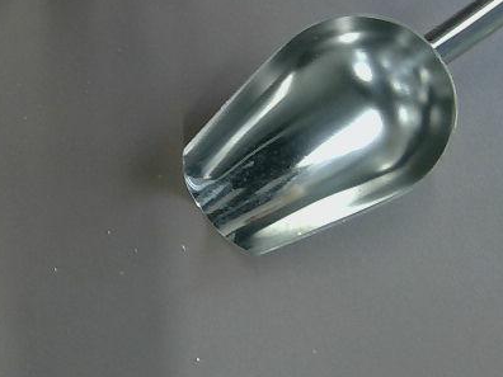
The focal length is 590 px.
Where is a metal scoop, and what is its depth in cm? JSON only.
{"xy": [343, 119], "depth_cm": 31.0}
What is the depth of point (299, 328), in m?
0.329
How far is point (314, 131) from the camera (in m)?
0.311
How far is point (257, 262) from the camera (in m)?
0.333
